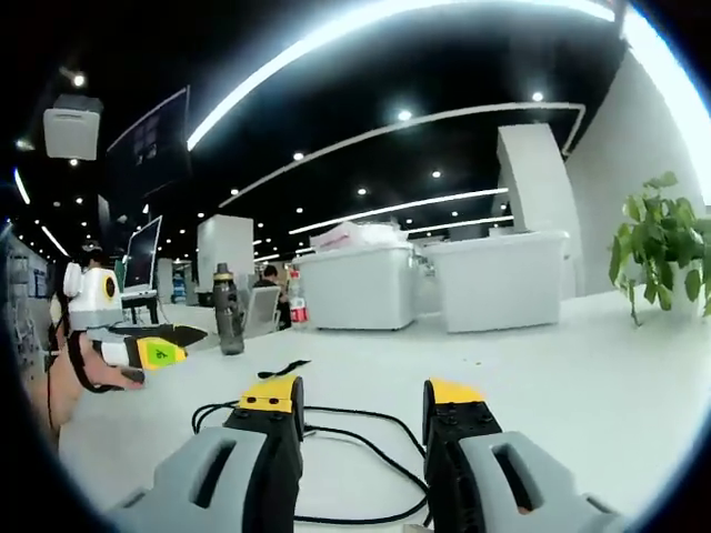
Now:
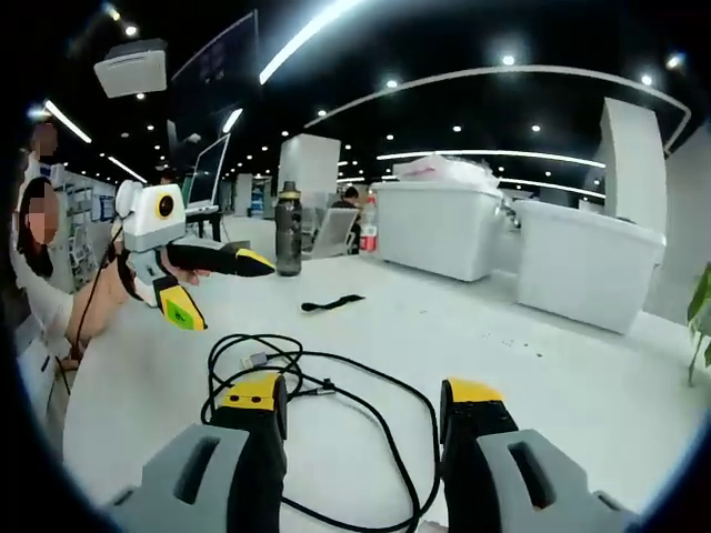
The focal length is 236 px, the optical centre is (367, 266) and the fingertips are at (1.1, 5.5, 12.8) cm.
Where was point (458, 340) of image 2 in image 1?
[405, 373]
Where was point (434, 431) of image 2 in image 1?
[415, 438]
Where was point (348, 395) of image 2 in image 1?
[331, 430]
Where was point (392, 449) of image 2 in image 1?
[385, 458]
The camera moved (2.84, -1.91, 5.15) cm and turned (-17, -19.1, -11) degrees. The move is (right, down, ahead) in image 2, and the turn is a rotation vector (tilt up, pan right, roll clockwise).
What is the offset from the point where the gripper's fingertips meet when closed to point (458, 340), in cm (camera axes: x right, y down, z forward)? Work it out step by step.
Same point in image 1: (405, 373)
Lens distortion: too large to triangulate
Depth ≈ 32.8 cm
Right of the camera ≈ 13.8 cm
Down from the camera ≈ 11.2 cm
Offset = (right, down, depth) - fingertips = (13.8, 11.2, 32.8) - (1.1, 5.5, 12.8) = (12.7, 5.7, 20.0) cm
Is that point where the fingertips would close? no
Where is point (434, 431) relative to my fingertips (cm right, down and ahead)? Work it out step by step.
Same point in image 1: (415, 438)
Lens distortion: large, but it mostly cancels out here
Corrected for the turn = (415, 438) rotated by (17, 19.1, 11) degrees = (463, 371)
Shift in y = 371 - 431 = -60 px
Pixels from centre = 371 - 266 = 105 px
Depth = (focal length · move down - pixels from centre · move ahead) / shift = (236 · (-1.91) - 105 · 5.15) / (-60) = (-450.76 - 540.75) / (-60) = -991.51 / (-60) = 16.5 cm
Right of the camera ≈ 5.9 cm
Down from the camera ≈ 14.6 cm
Offset = (right, down, depth) - fingertips = (5.9, 14.6, 16.5) - (1.1, 5.5, 12.8) = (4.8, 9.1, 3.7) cm
Is that point where the fingertips would close? no
